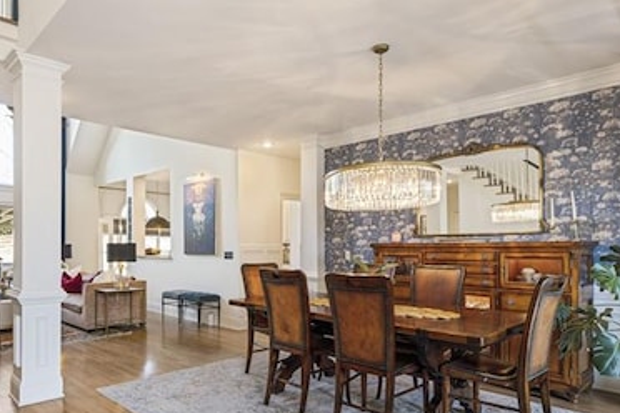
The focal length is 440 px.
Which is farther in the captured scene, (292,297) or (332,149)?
(332,149)

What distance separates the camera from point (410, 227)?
5.26 metres

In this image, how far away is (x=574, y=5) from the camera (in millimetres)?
3076

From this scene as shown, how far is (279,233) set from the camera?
7269 mm

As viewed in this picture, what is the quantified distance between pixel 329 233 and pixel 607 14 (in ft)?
12.0

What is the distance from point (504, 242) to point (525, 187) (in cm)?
65

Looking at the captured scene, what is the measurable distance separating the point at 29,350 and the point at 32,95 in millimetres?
1992

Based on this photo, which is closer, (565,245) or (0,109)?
(565,245)

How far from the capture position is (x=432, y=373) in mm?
2830

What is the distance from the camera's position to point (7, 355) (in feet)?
14.5

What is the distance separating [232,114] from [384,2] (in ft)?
8.19

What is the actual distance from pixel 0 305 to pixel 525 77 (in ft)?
20.6

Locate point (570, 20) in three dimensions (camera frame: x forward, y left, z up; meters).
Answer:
(3.27, -1.67, 1.19)

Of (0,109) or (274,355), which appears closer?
(274,355)

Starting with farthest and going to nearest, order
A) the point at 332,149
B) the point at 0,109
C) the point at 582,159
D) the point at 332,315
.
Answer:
the point at 0,109 → the point at 332,149 → the point at 582,159 → the point at 332,315

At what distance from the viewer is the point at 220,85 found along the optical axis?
162 inches

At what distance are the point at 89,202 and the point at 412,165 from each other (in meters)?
8.83

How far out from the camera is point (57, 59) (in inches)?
133

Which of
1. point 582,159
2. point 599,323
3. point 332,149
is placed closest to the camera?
point 599,323

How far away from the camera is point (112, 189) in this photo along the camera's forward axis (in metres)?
10.3

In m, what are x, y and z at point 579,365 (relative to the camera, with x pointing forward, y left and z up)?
(3.73, -2.11, -1.29)

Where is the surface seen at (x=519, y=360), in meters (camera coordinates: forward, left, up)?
(2.57, -1.14, -0.87)

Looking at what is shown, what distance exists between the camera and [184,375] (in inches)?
155
